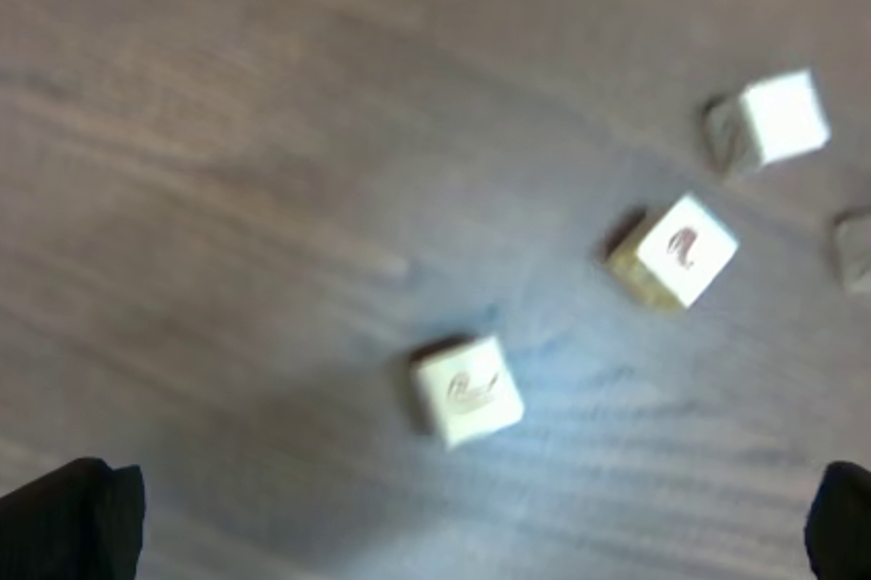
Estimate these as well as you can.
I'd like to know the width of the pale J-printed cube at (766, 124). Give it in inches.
1.3 inches
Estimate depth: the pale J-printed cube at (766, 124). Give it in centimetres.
26.7 centimetres
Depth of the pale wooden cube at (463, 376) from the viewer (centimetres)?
23.5 centimetres
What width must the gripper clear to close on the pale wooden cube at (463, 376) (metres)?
0.032 metres
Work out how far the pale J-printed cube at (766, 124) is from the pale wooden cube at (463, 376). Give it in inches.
6.2 inches
